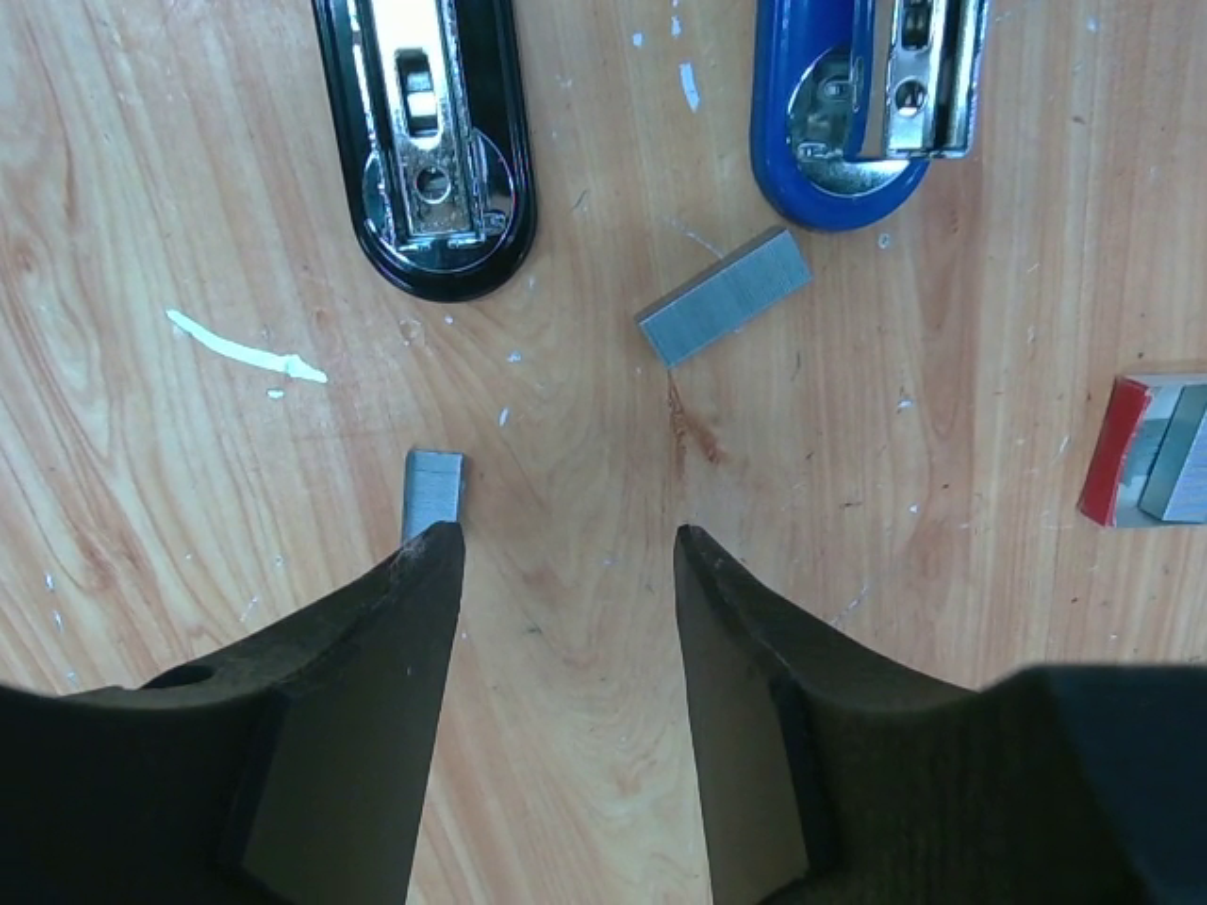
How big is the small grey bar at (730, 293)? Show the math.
True size: about 3.6 cm
Opposite edges: (652, 344), (798, 250)
Apparent size = sqrt((798 - 652)^2 + (344 - 250)^2) = 174 px
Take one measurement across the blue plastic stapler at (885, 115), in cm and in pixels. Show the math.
True size: about 4.0 cm
Opposite edges: (753, 115), (974, 115)
Apparent size = 974 - 753 = 221 px
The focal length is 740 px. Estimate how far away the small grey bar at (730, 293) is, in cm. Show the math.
Depth = focal length * true size / apparent size = 740 * 3.6 / 174 = 15.3 cm
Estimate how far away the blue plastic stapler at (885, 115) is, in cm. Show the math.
Depth = focal length * true size / apparent size = 740 * 4.0 / 221 = 13.4 cm
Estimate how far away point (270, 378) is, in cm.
16.0
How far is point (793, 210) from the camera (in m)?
0.150
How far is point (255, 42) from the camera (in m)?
0.136
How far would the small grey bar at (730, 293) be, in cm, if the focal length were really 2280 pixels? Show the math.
Depth = focal length * true size / apparent size = 2280 * 3.6 / 174 = 47.2 cm
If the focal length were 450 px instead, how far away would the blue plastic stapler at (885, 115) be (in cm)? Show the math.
Depth = focal length * true size / apparent size = 450 * 4.0 / 221 = 8.1 cm
